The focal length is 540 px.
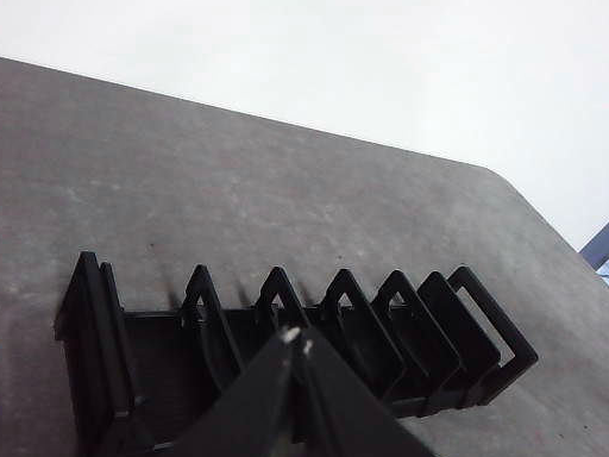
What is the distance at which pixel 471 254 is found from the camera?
810 mm

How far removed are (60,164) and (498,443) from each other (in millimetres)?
503

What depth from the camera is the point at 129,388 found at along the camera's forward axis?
0.30 m

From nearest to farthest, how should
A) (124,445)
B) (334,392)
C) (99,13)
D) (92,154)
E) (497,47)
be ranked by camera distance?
(334,392) → (124,445) → (92,154) → (99,13) → (497,47)

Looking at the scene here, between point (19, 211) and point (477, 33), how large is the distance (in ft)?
2.39

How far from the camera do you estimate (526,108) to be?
1.05 meters

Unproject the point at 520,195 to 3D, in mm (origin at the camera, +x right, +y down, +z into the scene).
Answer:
(447, -68, 1129)

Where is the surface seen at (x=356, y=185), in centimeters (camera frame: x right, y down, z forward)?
(7.7, -6.5, 80.4)

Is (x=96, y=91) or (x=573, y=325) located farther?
(x=573, y=325)

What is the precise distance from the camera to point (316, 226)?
26.28 inches

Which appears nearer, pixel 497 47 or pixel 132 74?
pixel 132 74

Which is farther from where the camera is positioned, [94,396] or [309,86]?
[309,86]

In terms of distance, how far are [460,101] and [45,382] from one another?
32.65 inches

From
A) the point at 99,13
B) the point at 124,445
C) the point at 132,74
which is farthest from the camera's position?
the point at 132,74

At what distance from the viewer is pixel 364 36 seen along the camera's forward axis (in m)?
0.79

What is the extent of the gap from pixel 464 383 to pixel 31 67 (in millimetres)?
594

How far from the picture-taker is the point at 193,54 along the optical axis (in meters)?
0.71

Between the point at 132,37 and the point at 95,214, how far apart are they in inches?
10.79

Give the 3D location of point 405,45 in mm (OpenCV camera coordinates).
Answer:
(155, -283, 832)

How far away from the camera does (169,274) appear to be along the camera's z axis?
0.49 metres

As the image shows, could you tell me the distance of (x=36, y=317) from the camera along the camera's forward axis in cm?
39.2

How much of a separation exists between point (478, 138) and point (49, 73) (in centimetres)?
77.2

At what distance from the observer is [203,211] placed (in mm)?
581
